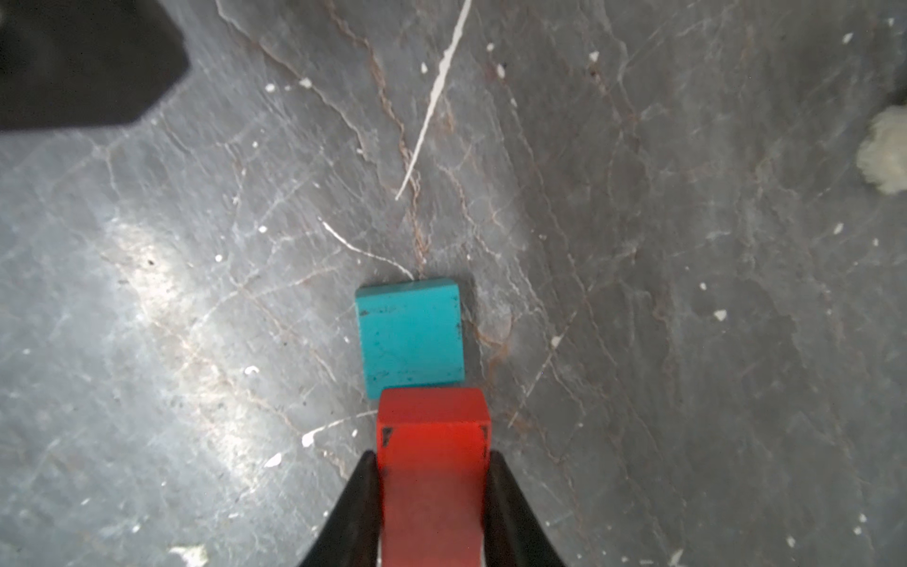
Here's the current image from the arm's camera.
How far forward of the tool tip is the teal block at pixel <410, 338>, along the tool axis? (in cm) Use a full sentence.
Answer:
To be level with the teal block at pixel <410, 338>, the gripper must still advance 1.4 centimeters.
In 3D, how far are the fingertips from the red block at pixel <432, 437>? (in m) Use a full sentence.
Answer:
Measured at the fingertips, my distance to the red block at pixel <432, 437> is 0.020 meters.
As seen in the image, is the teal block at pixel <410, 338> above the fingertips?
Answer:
Yes.
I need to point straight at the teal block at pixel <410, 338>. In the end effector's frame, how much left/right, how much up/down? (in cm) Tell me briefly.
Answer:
It's 0.8 centimeters left and 3.3 centimeters up.
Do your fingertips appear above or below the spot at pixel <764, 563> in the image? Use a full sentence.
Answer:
In the image, the fingertips are above the spot at pixel <764, 563>.
